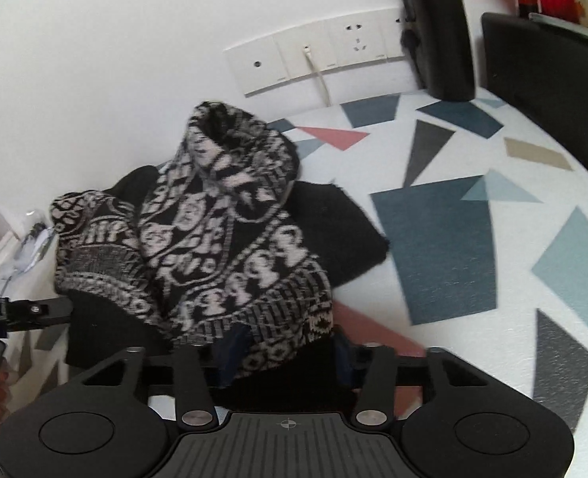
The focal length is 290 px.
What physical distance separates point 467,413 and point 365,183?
25.7cm

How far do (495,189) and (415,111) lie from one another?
206 millimetres

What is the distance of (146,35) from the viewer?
1.267ft

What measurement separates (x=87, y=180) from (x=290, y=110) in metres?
0.51

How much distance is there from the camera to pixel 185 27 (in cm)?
38.6

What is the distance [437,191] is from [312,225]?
12.1 centimetres

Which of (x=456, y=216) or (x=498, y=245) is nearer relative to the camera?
(x=498, y=245)

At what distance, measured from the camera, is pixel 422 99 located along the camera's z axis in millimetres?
403

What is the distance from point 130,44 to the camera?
15.42 inches

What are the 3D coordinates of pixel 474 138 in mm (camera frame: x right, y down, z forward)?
(216, -125, 292)

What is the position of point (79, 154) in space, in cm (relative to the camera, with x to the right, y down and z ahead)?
(-49.5, -20.7, 53.5)

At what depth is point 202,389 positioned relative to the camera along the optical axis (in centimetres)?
6.5

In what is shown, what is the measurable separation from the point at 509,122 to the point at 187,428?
1.474ft

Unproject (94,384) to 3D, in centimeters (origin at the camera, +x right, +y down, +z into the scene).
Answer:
(-5.7, 4.1, 6.3)

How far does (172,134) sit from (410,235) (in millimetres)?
493

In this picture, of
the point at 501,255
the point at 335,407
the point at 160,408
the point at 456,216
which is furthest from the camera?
the point at 456,216

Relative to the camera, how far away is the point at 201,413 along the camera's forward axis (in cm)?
5.5

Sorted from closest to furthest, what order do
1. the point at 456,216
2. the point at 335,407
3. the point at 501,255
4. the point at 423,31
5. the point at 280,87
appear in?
the point at 335,407
the point at 501,255
the point at 456,216
the point at 423,31
the point at 280,87

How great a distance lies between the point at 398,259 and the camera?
209 mm

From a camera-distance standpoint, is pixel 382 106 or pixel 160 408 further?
pixel 382 106

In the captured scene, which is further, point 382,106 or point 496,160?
point 382,106

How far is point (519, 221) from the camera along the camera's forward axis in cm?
19.3

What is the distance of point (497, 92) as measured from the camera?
0.36m
